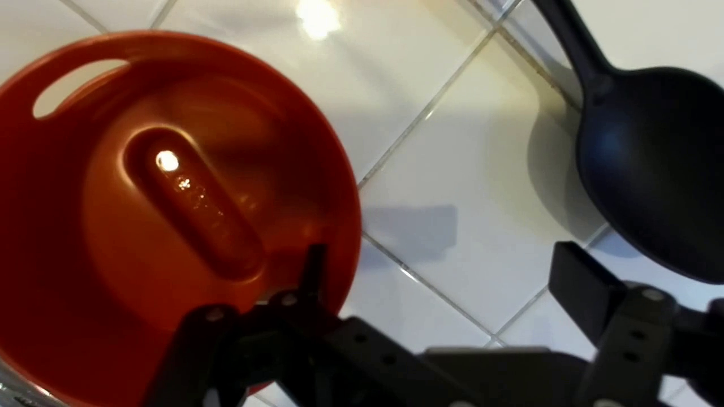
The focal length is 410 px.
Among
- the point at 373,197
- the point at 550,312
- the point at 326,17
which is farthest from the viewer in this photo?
the point at 550,312

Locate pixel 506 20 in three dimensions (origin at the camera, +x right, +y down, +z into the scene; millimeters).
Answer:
(61, -81, 180)

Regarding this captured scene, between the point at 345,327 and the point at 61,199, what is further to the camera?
the point at 61,199

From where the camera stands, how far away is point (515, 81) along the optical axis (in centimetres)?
18.7

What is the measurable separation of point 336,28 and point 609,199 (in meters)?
0.139

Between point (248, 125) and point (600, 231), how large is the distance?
18.0 cm

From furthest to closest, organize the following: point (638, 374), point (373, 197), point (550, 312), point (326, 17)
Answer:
point (550, 312)
point (373, 197)
point (326, 17)
point (638, 374)

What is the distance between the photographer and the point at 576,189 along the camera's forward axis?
0.667ft

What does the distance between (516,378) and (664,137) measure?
5.77 inches

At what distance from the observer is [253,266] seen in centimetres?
20.1

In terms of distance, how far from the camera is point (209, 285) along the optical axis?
0.202 m

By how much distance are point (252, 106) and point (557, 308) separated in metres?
0.186

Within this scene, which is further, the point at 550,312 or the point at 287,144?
the point at 550,312

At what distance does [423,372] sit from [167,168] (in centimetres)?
15.5

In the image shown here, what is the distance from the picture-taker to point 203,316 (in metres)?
0.106

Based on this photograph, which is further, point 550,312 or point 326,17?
point 550,312

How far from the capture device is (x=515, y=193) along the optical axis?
20.3 centimetres

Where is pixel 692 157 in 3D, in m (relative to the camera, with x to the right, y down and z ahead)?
(0.140, -0.021, 0.177)

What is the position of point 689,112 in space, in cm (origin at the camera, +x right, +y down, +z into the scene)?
(13.5, -3.9, 17.3)

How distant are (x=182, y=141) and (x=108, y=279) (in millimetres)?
72

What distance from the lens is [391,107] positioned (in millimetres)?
188

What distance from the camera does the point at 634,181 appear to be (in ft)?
0.591

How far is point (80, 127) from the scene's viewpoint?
0.172m
